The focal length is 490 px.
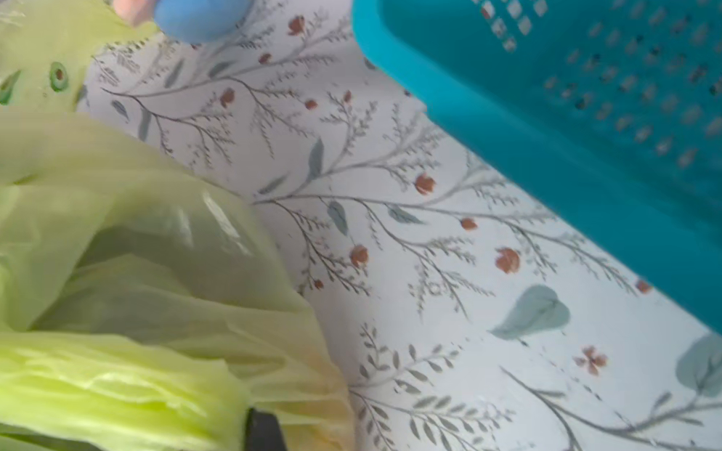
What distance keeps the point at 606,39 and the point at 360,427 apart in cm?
22.1

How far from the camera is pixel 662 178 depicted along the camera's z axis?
0.245m

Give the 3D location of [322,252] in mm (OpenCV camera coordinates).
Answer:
(-26, 14, 306)

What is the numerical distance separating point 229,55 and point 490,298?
25.8 cm

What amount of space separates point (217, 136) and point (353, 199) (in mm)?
131

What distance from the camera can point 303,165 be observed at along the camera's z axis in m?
0.324

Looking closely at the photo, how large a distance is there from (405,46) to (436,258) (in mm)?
123

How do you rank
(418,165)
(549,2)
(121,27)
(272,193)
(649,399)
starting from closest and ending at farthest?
(649,399) < (549,2) < (418,165) < (272,193) < (121,27)

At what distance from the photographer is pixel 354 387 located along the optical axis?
0.930 ft

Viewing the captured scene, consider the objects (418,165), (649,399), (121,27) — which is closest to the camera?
(649,399)

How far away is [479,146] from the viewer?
0.560 ft

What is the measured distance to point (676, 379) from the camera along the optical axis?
0.766 ft

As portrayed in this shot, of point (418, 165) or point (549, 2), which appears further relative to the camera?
point (418, 165)

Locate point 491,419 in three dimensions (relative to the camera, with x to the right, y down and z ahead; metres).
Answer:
(0.055, 0.081, 0.256)

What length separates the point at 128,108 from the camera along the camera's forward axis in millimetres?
421

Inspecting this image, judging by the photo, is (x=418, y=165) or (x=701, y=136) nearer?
(x=701, y=136)

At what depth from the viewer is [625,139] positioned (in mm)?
254

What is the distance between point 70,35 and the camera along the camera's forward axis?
0.486 meters

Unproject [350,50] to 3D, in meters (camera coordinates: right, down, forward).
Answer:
(-0.009, -0.111, 0.327)

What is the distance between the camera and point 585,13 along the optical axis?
0.267 metres

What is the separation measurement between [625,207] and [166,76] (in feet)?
1.219

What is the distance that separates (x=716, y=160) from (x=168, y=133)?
34.4 centimetres
